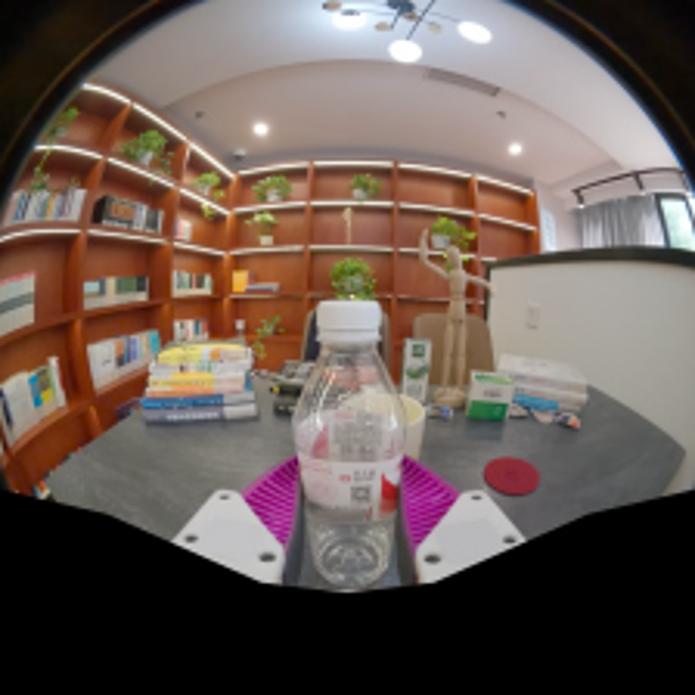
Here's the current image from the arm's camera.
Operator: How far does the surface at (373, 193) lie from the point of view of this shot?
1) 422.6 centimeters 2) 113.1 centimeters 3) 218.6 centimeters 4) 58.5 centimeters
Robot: 3
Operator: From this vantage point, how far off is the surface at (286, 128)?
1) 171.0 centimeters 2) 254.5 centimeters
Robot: 1
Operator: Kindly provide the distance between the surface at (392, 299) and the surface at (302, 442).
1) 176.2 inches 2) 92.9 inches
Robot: 2
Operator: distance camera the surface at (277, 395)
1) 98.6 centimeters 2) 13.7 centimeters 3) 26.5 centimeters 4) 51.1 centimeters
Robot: 4
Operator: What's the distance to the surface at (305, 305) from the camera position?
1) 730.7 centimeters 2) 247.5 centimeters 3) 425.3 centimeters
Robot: 2
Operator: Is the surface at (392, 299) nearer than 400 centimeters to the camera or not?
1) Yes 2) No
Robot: 1
